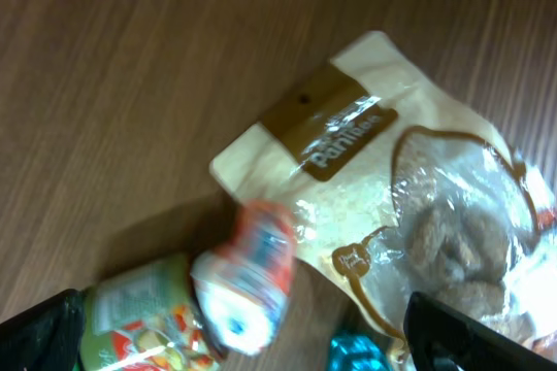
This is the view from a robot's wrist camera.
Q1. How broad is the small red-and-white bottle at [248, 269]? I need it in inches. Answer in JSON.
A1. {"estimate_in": 2.0}

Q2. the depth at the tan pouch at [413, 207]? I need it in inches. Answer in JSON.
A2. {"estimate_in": 7.9}

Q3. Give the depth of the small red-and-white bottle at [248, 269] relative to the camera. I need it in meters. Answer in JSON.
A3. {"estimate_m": 0.163}

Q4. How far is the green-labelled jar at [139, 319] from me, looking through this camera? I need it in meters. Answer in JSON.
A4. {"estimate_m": 0.160}

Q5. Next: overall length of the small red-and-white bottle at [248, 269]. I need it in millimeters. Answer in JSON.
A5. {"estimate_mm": 78}

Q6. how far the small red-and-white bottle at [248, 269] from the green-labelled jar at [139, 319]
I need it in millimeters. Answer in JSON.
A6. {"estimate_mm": 57}

